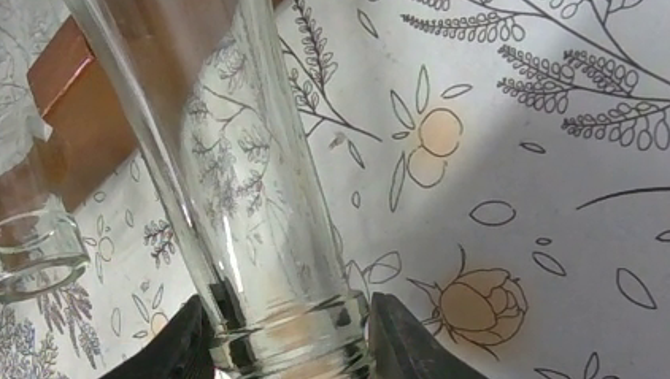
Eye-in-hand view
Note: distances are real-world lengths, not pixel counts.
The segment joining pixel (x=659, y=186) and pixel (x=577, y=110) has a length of 2.1 centimetres.
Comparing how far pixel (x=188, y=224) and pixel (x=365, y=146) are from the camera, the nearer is pixel (x=188, y=224).
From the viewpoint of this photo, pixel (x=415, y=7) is 15.7 centimetres away.
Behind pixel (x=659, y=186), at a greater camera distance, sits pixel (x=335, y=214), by 4.3 centimetres.
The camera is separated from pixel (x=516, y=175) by 14.1 centimetres.
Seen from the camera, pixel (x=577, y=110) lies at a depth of 13.4 centimetres.
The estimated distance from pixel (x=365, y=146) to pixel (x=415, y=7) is 3.3 centimetres.
